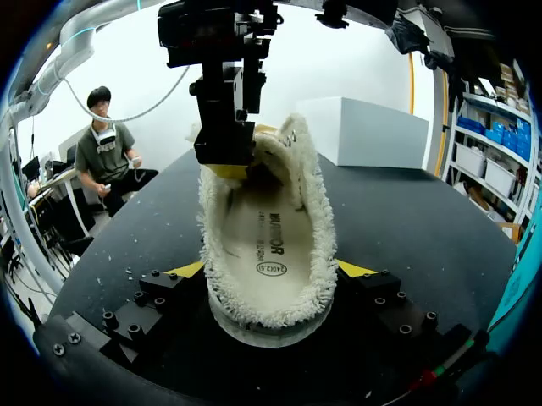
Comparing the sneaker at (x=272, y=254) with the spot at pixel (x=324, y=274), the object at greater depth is the sneaker at (x=272, y=254).
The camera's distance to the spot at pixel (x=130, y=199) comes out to 0.232 metres.
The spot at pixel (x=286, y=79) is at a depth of 1.214 metres.
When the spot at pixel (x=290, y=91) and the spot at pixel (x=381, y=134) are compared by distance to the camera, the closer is the spot at pixel (x=381, y=134).
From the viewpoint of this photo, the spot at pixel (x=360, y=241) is 0.149 metres away.
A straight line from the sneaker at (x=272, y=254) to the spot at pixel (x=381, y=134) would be 0.363 metres long.
